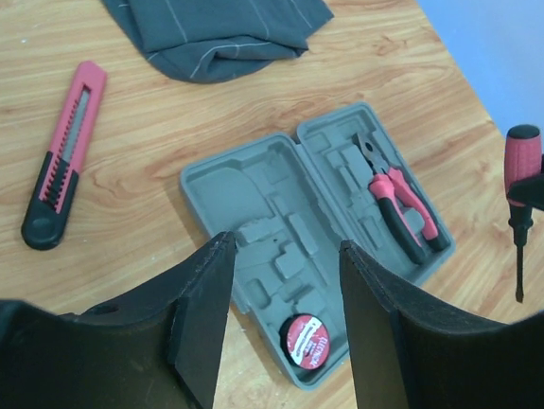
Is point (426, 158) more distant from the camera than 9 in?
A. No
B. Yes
B
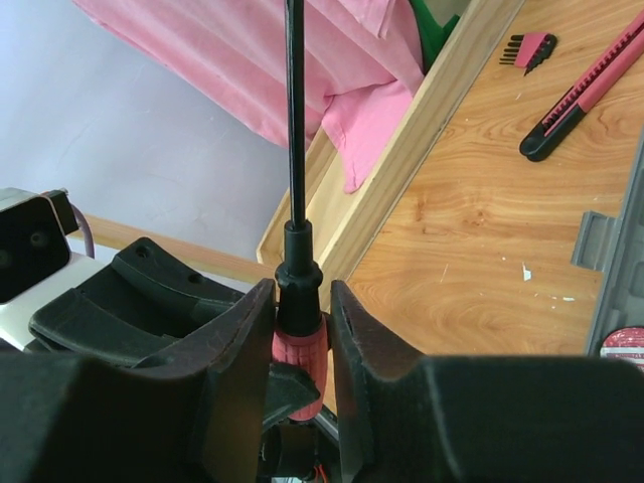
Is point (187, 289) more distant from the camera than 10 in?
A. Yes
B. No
B
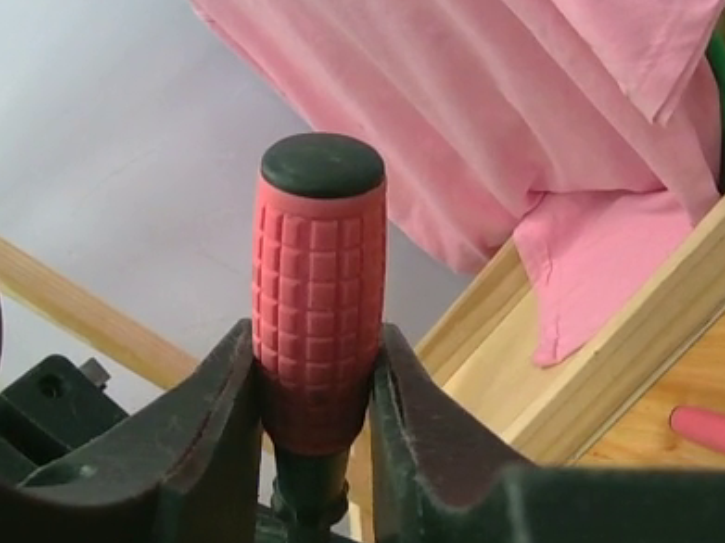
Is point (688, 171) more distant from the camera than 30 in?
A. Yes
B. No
B
